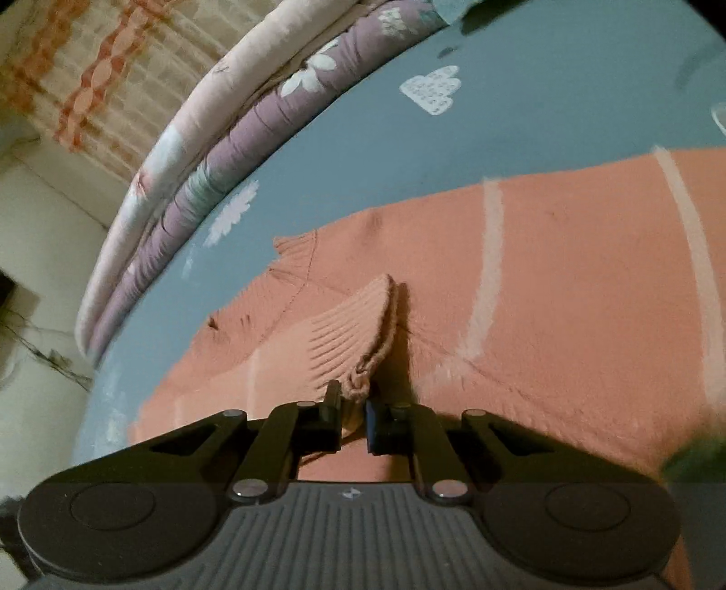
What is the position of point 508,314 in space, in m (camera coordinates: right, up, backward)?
(0.066, -0.001, -0.131)

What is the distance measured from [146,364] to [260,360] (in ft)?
1.271

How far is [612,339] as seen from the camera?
0.093 m

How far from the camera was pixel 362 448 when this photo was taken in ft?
0.464

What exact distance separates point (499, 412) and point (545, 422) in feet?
0.062

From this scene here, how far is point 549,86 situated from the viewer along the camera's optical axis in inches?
7.25

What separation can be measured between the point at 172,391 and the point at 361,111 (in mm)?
422

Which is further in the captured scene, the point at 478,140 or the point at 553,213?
the point at 478,140

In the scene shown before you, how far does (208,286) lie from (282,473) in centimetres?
42.0

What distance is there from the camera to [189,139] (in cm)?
57.0

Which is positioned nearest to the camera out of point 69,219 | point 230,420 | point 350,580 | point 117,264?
point 350,580

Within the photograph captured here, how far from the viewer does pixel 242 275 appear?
366mm

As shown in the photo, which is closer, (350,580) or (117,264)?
(350,580)

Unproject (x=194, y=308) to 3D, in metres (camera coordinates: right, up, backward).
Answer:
(-0.216, 0.006, -0.434)

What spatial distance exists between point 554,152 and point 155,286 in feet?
2.822

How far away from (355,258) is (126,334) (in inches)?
33.50

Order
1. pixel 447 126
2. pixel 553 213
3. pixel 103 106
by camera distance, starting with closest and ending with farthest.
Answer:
pixel 553 213 → pixel 447 126 → pixel 103 106

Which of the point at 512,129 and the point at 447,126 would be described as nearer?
the point at 512,129

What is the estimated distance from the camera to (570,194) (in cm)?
13.5

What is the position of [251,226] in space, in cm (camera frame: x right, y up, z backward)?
(-13.4, 11.7, -43.5)

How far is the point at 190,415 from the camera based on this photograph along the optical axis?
279 millimetres

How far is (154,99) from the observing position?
1.612 m

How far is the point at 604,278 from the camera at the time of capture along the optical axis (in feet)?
0.350
